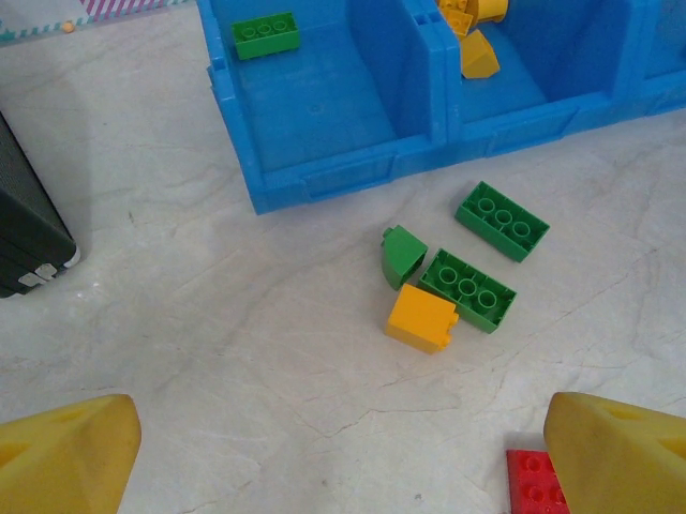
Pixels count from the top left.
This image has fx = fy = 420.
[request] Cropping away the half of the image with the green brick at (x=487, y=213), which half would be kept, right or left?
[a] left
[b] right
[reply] [a]
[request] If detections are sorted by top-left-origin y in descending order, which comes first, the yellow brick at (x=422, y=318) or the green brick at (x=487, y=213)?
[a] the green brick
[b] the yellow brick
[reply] [b]
